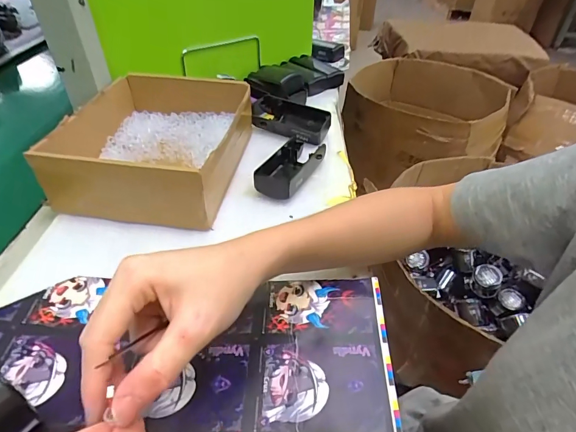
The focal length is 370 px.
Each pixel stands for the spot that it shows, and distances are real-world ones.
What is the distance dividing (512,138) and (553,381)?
4.130 feet

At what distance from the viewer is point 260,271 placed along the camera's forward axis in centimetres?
22.5

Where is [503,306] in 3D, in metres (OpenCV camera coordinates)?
(0.444, 0.186, 0.768)

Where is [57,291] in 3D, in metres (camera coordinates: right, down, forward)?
(-0.188, 0.061, 0.304)

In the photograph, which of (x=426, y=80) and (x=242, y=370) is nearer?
(x=242, y=370)

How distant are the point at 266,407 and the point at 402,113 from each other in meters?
0.957

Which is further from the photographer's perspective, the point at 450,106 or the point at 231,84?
the point at 450,106

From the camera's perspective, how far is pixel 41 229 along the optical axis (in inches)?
15.27

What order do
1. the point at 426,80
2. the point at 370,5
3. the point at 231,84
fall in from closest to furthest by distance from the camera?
the point at 231,84, the point at 426,80, the point at 370,5

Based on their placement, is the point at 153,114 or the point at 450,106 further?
the point at 450,106

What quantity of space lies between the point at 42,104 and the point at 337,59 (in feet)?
2.219

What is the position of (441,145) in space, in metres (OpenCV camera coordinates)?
(0.441, -0.204, 1.069)

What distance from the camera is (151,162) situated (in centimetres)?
46.0

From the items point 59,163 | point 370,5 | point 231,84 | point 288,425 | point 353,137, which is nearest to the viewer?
point 288,425

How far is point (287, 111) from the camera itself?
0.518 metres

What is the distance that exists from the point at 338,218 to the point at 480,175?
12.7 cm

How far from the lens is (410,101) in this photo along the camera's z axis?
1.502 meters

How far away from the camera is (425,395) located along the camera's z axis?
452 millimetres

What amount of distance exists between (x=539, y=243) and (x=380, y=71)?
117.9cm

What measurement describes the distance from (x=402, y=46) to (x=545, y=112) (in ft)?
1.754

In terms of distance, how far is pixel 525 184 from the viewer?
26.1cm

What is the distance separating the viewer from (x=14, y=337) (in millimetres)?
276

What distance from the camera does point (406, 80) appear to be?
140.6 centimetres
